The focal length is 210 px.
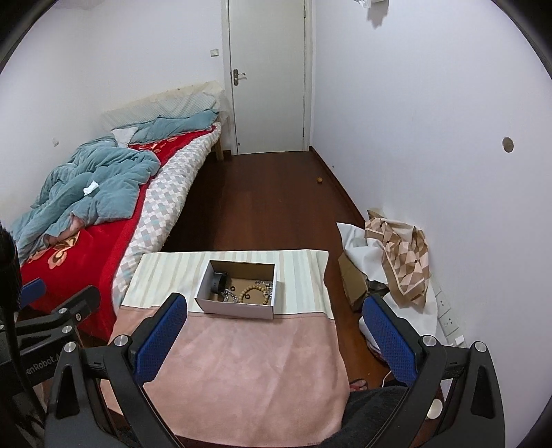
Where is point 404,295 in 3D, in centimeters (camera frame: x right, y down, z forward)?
(50.6, 24.1, 69.5)

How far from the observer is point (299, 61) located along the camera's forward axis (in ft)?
5.519

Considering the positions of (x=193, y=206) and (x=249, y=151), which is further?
(x=249, y=151)

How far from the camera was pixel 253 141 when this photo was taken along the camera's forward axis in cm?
230.8

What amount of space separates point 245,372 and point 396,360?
1.351ft

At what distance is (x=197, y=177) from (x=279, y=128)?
1.082 meters

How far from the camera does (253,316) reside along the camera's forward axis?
1.560ft

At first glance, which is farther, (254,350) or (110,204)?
(110,204)

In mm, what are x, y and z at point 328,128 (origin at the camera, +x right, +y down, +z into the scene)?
(496, -975, 1751)

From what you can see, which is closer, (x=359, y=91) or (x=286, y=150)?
(x=359, y=91)

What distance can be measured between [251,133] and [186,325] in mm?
2254

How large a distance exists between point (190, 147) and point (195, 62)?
3.963ft

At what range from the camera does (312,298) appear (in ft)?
1.714

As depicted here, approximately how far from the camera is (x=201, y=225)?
1432 mm

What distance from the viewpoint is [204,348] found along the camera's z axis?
418mm

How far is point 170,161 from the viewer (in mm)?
1148

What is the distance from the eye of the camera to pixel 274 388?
0.356 meters

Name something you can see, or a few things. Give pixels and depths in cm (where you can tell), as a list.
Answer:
- patterned scarf (400,255): 78.2 cm
- white cardboard box (238,307): 45.0 cm
- wooden bead bracelet (249,293)
- black watch band (216,280)
- silver chain (226,295)
